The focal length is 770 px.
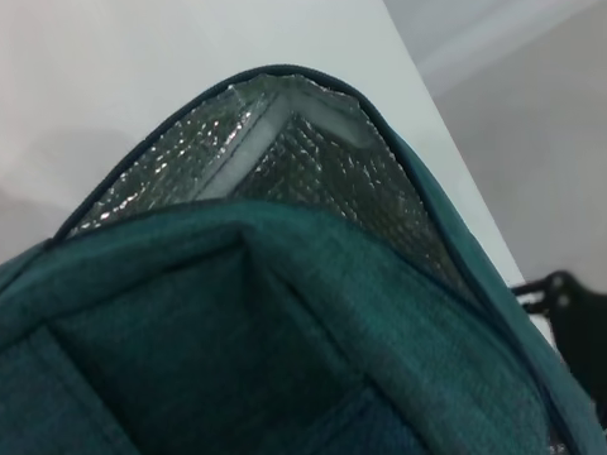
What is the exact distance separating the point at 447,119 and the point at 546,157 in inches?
8.48

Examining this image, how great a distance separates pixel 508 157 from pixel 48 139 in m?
1.337

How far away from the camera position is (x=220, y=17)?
1.779ft

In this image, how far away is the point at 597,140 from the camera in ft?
4.936

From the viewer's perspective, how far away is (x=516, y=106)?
60.90 inches

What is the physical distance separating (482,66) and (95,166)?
1284mm

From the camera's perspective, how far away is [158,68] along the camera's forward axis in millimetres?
455

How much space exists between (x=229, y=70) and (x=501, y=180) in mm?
1172

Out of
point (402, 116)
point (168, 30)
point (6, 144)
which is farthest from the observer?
point (402, 116)

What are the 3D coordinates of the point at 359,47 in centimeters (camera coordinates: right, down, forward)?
(5.4, -17.4, 73.7)

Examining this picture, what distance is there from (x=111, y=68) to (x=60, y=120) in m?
0.061

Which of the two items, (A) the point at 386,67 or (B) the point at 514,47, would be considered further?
(B) the point at 514,47

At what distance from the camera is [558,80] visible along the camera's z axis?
1.504 m

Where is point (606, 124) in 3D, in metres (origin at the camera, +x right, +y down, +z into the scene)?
(0.582, -0.199, 1.491)

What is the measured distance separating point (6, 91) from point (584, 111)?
4.409ft

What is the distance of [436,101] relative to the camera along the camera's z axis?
161.7 centimetres

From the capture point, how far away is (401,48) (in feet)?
2.744

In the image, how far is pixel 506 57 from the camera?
1532 mm

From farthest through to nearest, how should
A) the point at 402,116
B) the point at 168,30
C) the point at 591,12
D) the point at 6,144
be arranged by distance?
the point at 591,12 > the point at 402,116 > the point at 168,30 > the point at 6,144

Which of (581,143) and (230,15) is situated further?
(581,143)

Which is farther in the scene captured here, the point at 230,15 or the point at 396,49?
the point at 396,49

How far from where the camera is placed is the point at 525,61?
151.9 cm

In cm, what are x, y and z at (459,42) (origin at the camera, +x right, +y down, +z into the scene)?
(25.9, -30.8, 127.4)
